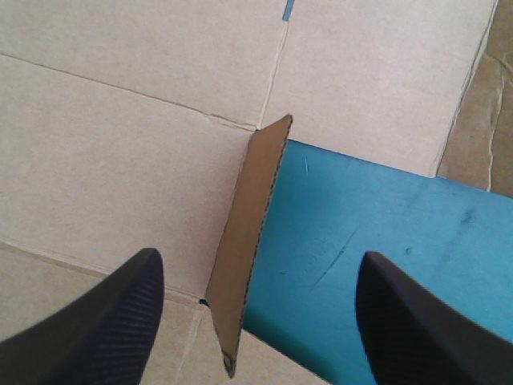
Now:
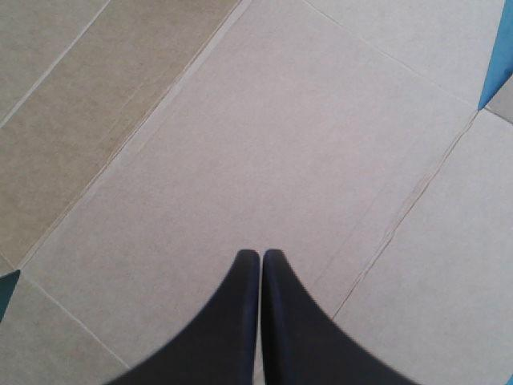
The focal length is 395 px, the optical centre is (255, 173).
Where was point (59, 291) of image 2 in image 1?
out of view
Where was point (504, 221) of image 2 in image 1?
out of view
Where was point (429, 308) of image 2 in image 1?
out of view
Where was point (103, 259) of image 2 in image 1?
out of view
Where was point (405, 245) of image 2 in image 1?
out of view
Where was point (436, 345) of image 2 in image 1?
out of view
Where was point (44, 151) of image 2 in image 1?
out of view
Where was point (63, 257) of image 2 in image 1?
out of view
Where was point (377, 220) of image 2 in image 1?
out of view
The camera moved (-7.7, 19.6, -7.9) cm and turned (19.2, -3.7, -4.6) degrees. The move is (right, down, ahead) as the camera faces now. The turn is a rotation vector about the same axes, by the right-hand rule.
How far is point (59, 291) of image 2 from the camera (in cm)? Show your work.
In image 1: out of view, so can't triangulate
Depth by eye ≈ 26.8 cm
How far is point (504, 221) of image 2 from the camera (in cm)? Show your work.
In image 1: out of view, so can't triangulate
Depth by eye ≈ 24.9 cm
